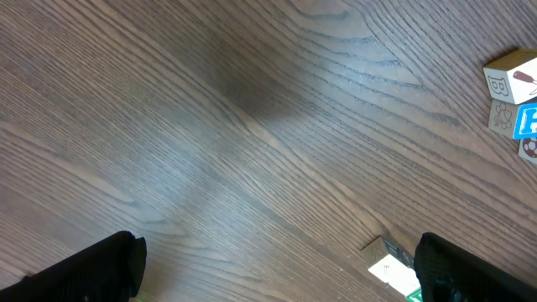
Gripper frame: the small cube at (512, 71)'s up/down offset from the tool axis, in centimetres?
up 3.6
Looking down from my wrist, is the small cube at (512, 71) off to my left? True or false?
False.
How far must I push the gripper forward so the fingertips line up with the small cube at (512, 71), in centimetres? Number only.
14.2
